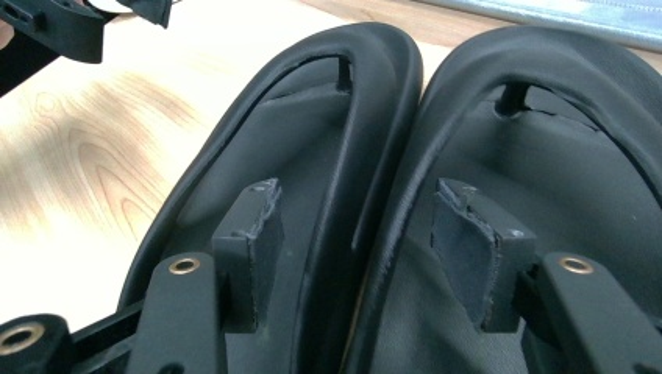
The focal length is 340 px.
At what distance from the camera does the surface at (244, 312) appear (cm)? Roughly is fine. The camera is 7 cm from the surface at (244, 312).
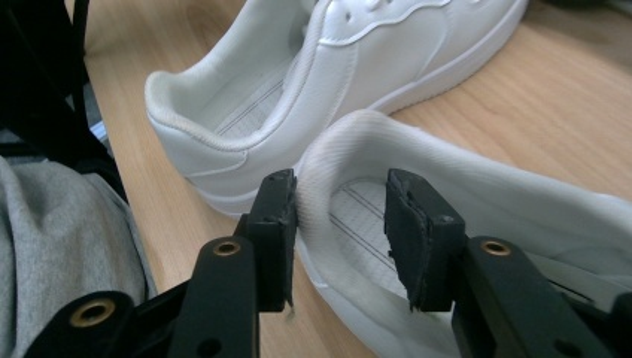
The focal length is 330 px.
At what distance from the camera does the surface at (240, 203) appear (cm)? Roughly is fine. The camera is 19 cm from the surface at (240, 203).
